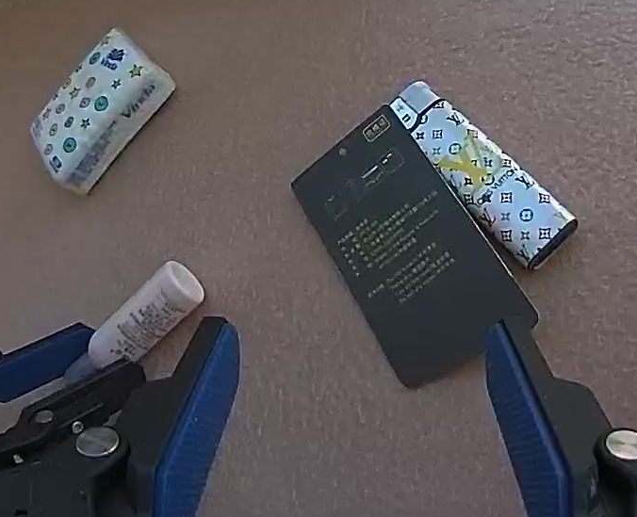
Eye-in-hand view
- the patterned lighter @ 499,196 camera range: 18.0 cm.
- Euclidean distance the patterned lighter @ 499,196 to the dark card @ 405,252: 3.6 cm.
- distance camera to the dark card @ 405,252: 19.3 cm.
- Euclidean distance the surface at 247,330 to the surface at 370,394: 5.5 cm.
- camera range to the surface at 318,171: 22.1 cm.
